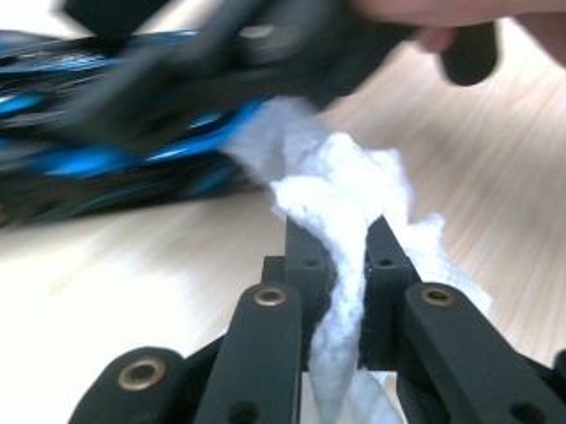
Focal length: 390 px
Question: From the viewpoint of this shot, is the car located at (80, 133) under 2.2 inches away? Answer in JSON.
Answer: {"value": false}

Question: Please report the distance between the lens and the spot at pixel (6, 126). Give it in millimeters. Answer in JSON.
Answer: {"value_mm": 111}

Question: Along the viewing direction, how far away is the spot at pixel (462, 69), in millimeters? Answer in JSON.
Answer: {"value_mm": 142}

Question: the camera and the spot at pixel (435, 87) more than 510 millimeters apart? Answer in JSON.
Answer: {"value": false}

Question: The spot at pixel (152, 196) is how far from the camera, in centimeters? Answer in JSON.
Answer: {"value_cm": 13.3}

